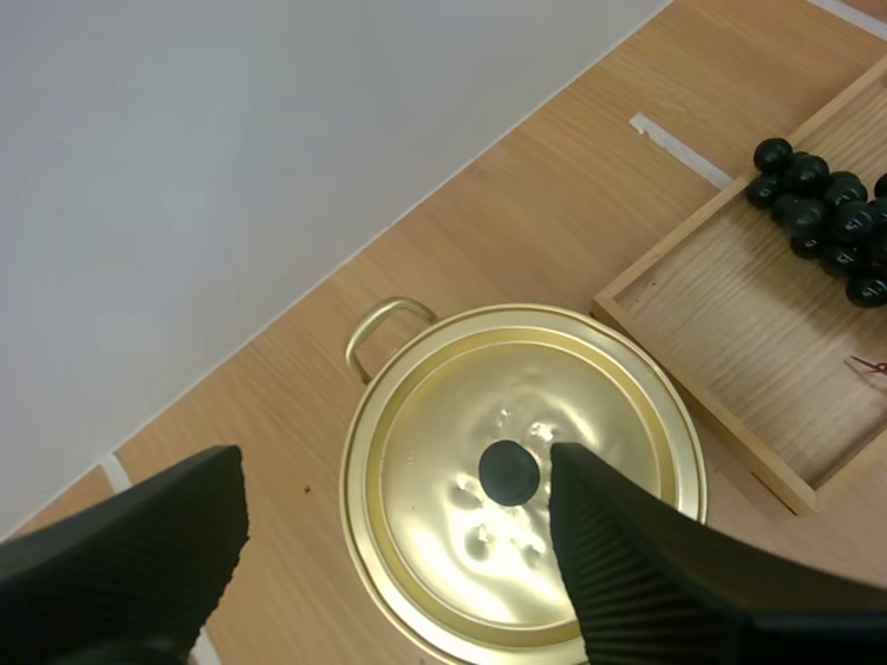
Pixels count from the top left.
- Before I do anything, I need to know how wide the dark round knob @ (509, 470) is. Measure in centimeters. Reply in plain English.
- The estimated width of the dark round knob @ (509, 470) is 2.7 cm.
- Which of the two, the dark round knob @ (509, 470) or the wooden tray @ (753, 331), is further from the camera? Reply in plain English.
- Of the pair the dark round knob @ (509, 470) and the wooden tray @ (753, 331), the one farther out is the wooden tray.
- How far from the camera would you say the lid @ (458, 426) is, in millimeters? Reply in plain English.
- The lid @ (458, 426) sits 270 mm from the camera.
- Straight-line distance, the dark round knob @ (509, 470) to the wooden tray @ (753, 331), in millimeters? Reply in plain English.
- The vector from the dark round knob @ (509, 470) to the wooden tray @ (753, 331) has a length of 187 mm.
